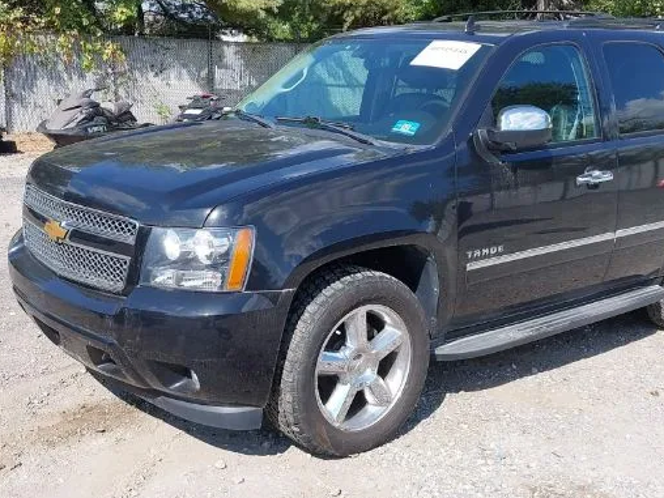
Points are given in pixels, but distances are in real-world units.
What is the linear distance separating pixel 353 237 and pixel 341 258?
157mm

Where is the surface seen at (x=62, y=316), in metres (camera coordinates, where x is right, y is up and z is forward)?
(-1.21, -0.30, 3.77)

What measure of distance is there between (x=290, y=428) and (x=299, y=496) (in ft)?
0.95

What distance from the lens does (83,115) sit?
12.6 meters

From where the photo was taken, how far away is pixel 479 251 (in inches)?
169

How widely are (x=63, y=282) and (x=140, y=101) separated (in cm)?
1531

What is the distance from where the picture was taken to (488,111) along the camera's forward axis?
172 inches

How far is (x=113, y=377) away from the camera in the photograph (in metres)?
3.70

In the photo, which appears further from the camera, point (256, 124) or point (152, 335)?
point (256, 124)

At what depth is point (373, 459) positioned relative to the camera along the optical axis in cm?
398

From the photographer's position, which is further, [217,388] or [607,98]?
[607,98]

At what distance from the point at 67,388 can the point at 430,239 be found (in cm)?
206

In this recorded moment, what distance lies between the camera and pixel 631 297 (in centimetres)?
535

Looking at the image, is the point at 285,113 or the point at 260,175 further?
the point at 285,113

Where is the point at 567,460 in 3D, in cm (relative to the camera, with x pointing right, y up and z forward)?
(109, -99, 410)

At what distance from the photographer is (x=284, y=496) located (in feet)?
11.9

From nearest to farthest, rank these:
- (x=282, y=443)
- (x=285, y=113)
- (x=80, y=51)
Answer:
(x=282, y=443) → (x=285, y=113) → (x=80, y=51)

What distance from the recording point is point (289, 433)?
12.4ft

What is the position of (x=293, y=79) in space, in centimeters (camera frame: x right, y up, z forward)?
(-24, 104, 528)

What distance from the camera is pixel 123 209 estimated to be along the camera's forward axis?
3.57 m

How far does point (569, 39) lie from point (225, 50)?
1571cm

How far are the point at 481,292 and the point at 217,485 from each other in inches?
64.4

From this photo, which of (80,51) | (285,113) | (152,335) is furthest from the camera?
(80,51)
